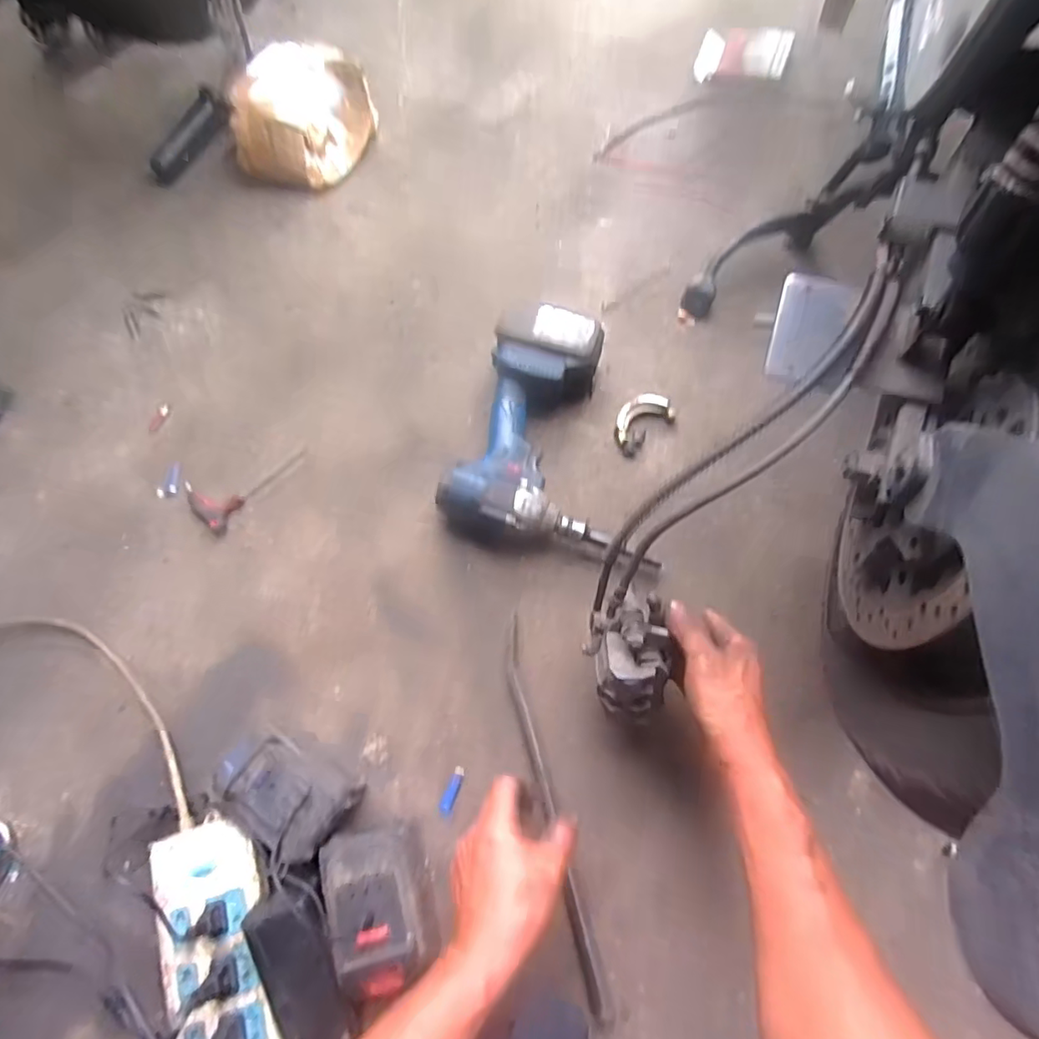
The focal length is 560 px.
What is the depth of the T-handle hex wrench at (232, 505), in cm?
62.1
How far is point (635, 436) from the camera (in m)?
0.610
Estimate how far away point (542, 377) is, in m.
0.545
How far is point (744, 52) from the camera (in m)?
0.774
